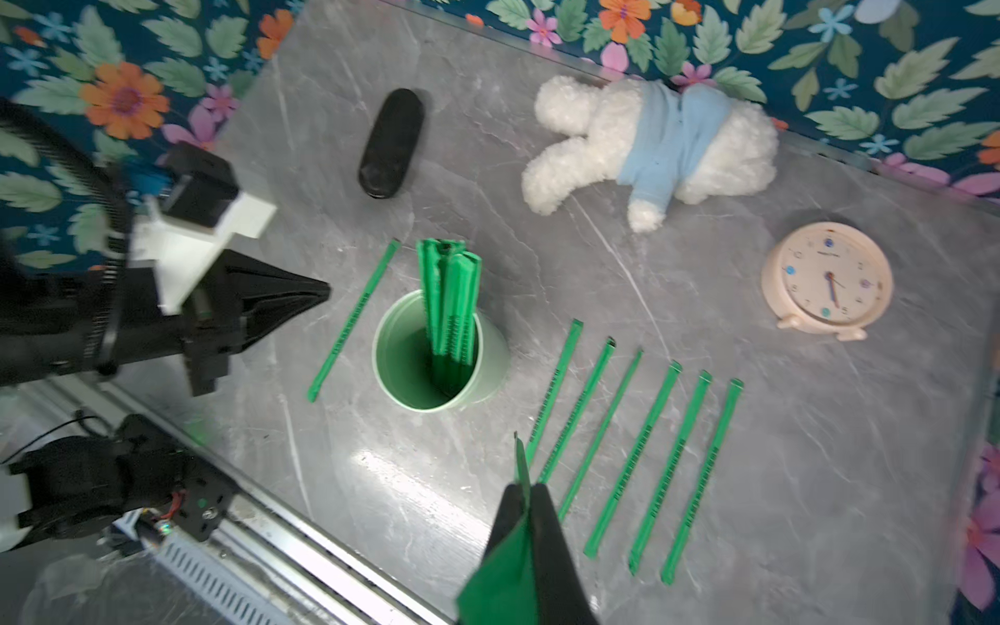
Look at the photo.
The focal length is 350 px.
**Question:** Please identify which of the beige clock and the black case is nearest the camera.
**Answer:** beige clock

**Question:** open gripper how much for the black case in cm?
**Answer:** 7.1

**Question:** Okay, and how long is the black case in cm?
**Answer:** 16.8

